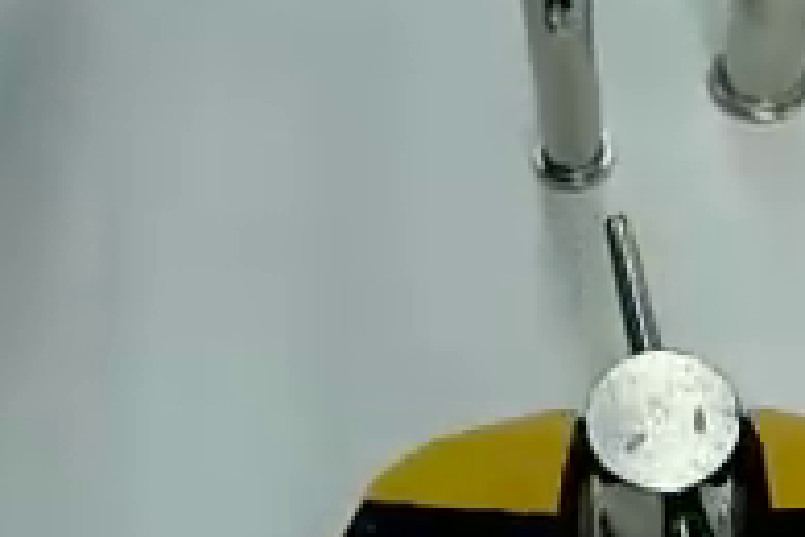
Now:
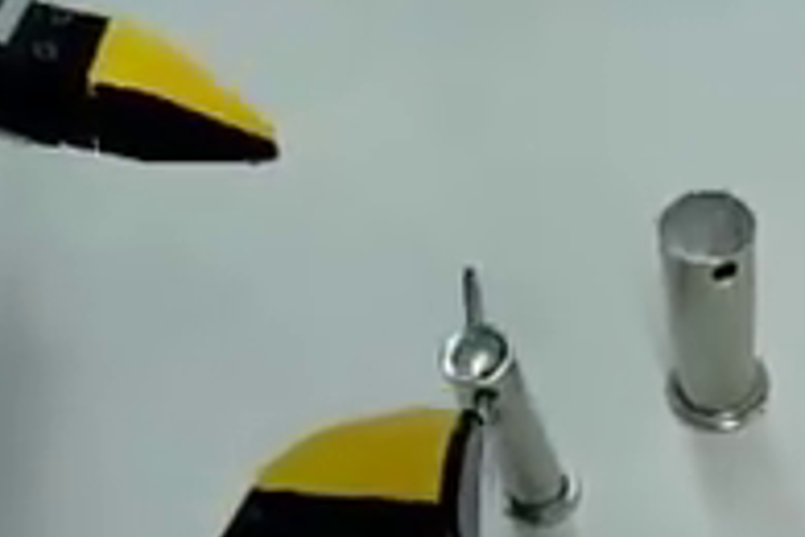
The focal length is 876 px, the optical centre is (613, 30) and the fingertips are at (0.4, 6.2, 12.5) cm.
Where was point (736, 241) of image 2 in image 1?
out of view
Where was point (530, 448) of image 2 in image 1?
[581, 97]
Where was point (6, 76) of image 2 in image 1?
out of view
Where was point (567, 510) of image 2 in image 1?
[601, 175]
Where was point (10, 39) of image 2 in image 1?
out of view
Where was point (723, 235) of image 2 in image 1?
out of view
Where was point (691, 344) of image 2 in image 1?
[751, 16]
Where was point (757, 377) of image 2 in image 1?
[801, 80]
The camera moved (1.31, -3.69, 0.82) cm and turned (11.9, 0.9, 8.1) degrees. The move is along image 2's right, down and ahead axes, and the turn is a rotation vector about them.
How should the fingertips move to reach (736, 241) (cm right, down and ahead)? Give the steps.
Match in image 1: out of view, so can't triangulate
Estimated depth ≈ 16.6 cm
Right of the camera = (x − centre x) × depth / focal length = (736 − 613) × 16.6 / 876 = 2.3 cm
Down from the camera = (y − centre y) × depth / focal length = (241 − 30) × 16.6 / 876 = 4.0 cm
From the fingertips = (right, down, depth) − fingertips = (2.3, 4.0, 16.6) − (0.4, 6.2, 12.5) = (1.9, -2.2, 4.1) cm
Between the fingers? no
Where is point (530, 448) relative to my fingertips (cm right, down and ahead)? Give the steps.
Match in image 1: (581, 97)
Lens distortion: too large to triangulate
Estimated depth ≈ 16.2 cm
Right of the camera ≈ -1.7 cm
Down from the camera ≈ 8.4 cm
From the fingertips = (right, down, depth) − fingertips = (-1.7, 8.4, 16.2) − (0.4, 6.2, 12.5) = (-2.1, 2.2, 3.7) cm
Between the fingers? no
